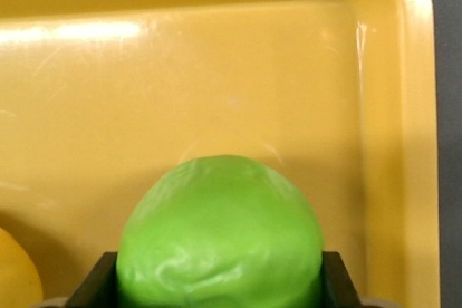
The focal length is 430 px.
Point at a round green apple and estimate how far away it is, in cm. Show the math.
Position in the image: (219, 266)
Opposite edges: (117, 272), (319, 272)
Apparent size = 319 - 117 = 202 px
Real size ≈ 6.3 cm
Distance = focal length * real size / apparent size = 430 * 6.3 / 202 = 13.4 cm
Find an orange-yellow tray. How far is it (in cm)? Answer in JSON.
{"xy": [55, 74], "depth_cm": 19.9}
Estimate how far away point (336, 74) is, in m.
0.203
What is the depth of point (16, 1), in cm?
18.4
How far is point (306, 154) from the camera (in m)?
0.205
